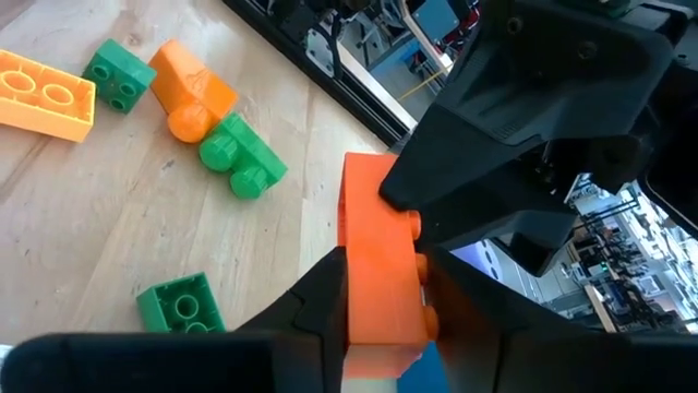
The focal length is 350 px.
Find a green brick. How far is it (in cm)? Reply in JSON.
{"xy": [122, 75], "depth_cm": 21.7}
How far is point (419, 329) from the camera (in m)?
0.085
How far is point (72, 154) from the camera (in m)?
0.201
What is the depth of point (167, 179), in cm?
24.1
